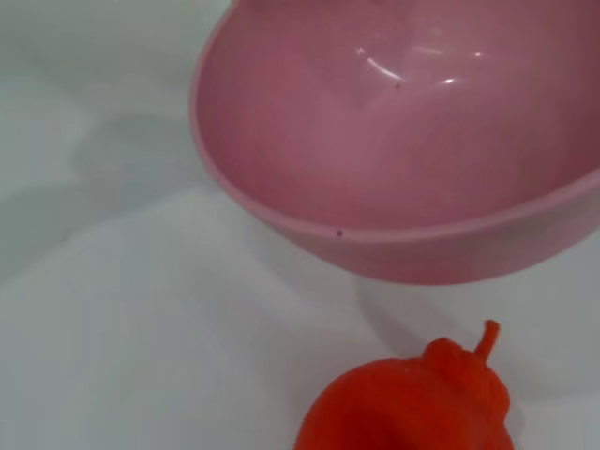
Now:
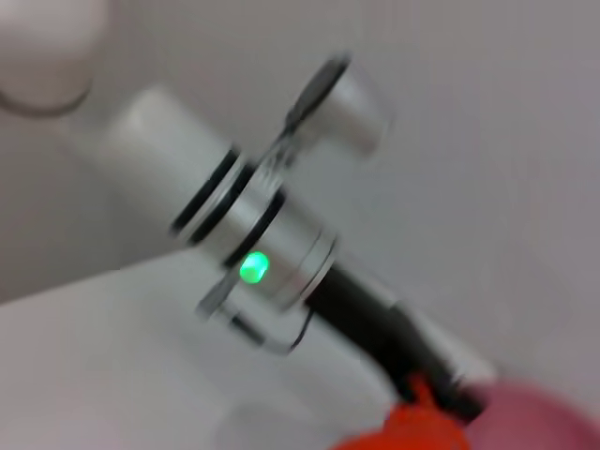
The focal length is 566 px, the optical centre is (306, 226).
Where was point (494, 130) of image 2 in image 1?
out of view
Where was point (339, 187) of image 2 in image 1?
out of view
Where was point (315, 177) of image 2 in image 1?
out of view
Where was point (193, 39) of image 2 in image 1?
out of view
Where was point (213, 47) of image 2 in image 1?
out of view
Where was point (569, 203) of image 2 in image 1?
out of view
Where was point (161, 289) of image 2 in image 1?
out of view
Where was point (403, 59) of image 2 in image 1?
out of view
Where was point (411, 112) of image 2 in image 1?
out of view
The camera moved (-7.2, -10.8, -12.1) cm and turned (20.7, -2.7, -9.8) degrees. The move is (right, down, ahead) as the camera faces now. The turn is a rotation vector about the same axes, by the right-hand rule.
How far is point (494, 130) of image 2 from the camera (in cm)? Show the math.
Same point in image 1: out of view, so can't triangulate
Depth by eye: about 61.6 cm
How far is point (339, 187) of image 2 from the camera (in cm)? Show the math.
Same point in image 1: out of view, so can't triangulate
Depth by eye: about 77.6 cm
